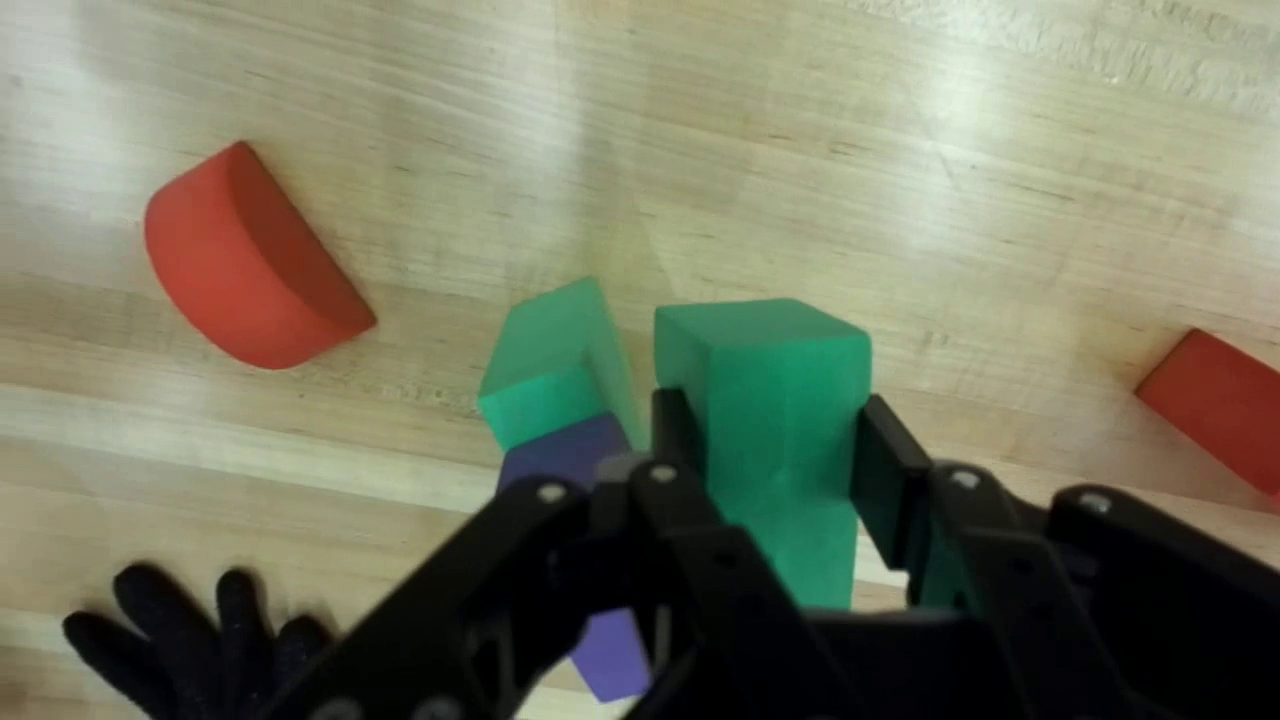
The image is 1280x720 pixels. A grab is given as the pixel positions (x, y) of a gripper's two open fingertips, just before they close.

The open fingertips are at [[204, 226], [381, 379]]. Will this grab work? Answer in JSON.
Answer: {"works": false, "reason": "finger_hits_object"}

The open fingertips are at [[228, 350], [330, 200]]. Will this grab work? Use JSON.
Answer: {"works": true}

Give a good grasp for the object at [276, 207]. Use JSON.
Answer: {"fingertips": [[170, 156], [315, 367]]}

